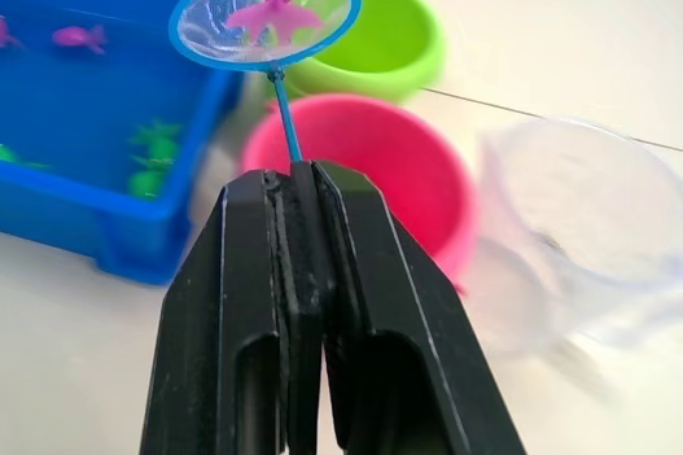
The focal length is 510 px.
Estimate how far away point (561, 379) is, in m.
0.286
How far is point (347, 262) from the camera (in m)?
0.066
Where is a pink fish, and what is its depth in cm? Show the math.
Location: (69, 36)
Opposite edges: (57, 30), (106, 41)
Apparent span = sqrt((106 - 57)^2 + (41 - 30)^2) = 50 px
Real span ≈ 3.6 cm
Depth = focal length * real span / apparent span = 510 * 3.6 / 50 = 36.7 cm
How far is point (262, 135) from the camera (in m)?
0.249
